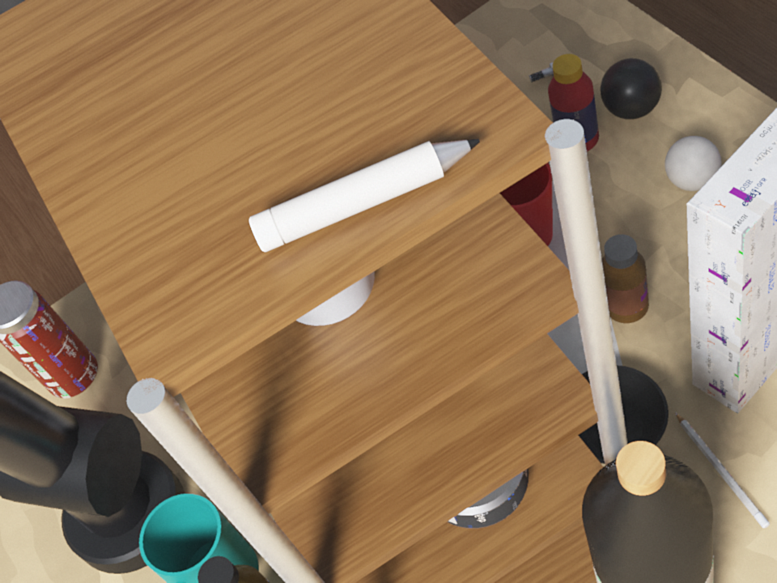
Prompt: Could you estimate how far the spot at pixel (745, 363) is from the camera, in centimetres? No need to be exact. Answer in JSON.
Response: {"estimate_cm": 99}

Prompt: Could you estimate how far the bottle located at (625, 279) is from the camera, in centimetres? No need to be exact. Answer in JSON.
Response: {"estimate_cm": 108}

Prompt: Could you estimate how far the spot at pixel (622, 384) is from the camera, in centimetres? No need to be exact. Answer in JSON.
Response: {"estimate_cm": 108}

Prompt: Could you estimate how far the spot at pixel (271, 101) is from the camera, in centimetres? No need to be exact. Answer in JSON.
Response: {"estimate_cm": 60}

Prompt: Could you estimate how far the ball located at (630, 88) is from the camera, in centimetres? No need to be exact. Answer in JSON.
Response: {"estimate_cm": 122}

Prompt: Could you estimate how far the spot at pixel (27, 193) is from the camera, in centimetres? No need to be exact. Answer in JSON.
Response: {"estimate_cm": 255}

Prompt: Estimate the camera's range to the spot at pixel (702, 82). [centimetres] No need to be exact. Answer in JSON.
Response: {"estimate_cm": 128}

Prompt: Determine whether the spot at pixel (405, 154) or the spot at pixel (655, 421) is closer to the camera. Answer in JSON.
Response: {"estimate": "spot at pixel (405, 154)"}

